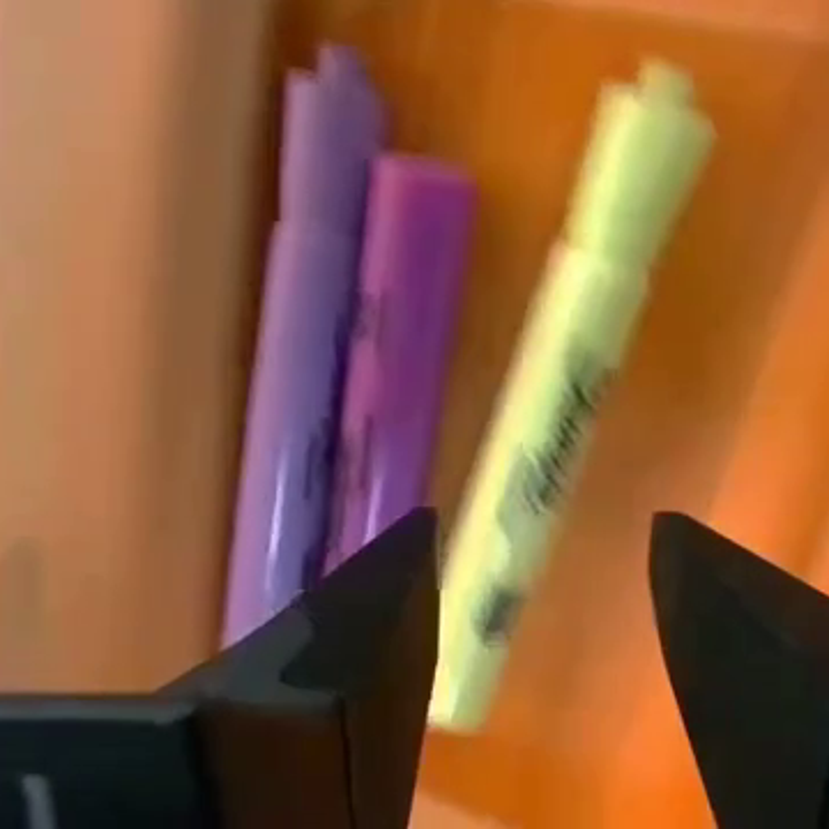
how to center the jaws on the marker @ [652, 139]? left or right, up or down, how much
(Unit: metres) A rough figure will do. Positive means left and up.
[-0.01, 0.06]
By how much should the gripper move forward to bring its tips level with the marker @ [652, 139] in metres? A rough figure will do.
0.02
